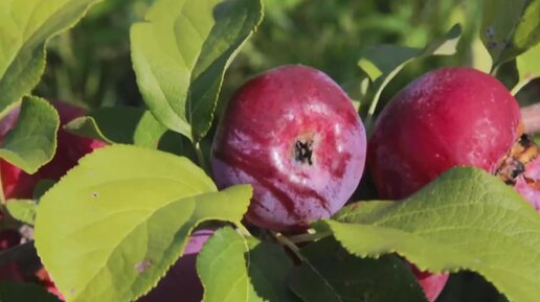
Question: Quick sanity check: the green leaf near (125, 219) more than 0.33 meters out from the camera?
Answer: yes

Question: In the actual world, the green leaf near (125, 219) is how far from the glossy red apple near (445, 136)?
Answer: around 0.14 meters

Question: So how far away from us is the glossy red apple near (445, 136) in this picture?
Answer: around 0.59 meters

